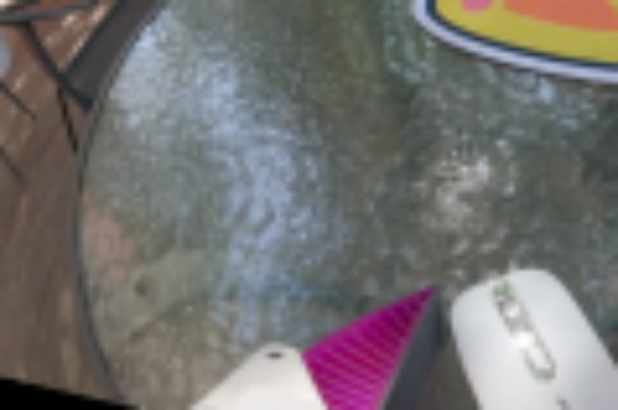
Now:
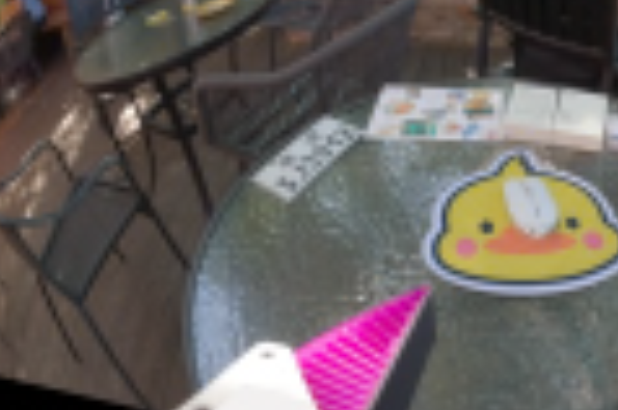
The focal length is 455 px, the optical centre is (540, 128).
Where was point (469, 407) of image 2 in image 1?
[380, 212]
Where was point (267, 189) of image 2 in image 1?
out of view
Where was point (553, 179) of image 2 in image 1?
out of view
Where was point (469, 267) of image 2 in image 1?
[474, 24]
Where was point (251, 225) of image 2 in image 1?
out of view
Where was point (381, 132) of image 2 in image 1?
out of view
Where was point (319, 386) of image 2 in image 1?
on the gripper
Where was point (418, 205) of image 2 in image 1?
out of view
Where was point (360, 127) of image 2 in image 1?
out of view
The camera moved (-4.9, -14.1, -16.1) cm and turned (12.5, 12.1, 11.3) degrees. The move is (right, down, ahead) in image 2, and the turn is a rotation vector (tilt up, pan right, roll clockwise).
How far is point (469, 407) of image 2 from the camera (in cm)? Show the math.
Same point in image 1: (380, 212)
Lens distortion: too large to triangulate
Depth: about 34.7 cm
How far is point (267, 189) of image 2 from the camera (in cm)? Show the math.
Same point in image 1: out of view, so can't triangulate
Depth: about 53.3 cm
